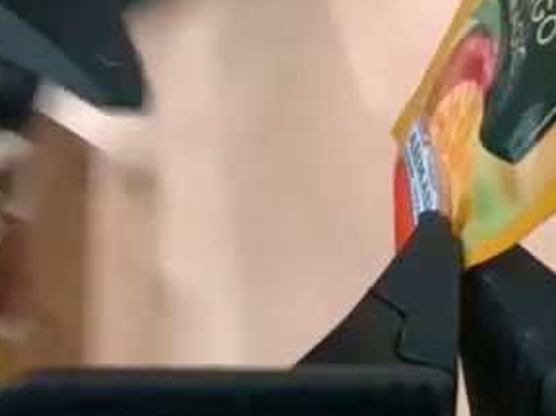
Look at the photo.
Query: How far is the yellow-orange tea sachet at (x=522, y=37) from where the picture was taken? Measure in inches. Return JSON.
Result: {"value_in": 3.6}
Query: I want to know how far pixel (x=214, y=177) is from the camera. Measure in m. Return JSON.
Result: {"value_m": 0.383}
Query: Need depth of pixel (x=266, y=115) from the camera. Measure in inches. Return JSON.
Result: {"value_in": 15.0}
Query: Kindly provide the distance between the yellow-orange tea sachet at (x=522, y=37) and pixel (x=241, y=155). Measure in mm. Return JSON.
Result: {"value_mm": 290}
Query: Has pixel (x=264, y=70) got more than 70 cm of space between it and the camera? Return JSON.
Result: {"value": false}
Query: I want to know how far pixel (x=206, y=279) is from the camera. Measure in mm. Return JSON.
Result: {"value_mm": 347}
